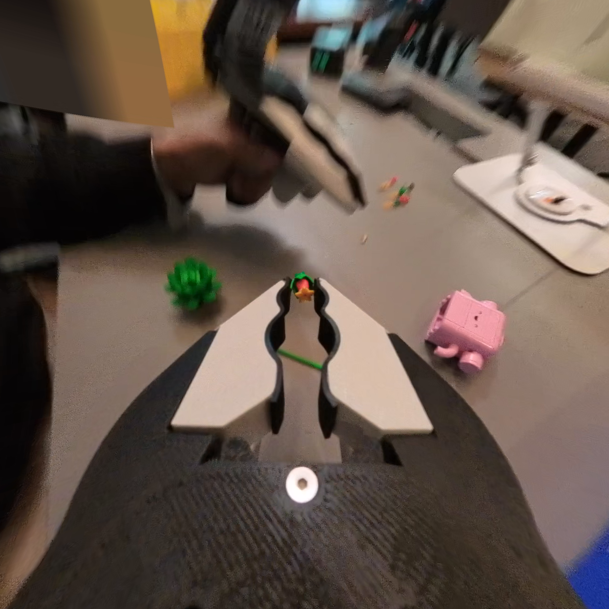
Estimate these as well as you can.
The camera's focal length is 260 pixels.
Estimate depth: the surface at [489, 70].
11.9 inches.
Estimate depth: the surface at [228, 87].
7.2 inches.
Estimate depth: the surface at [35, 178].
10.0 inches.
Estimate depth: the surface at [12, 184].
9.8 inches.
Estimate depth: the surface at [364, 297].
10.6 inches.
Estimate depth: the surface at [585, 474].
7.7 inches.
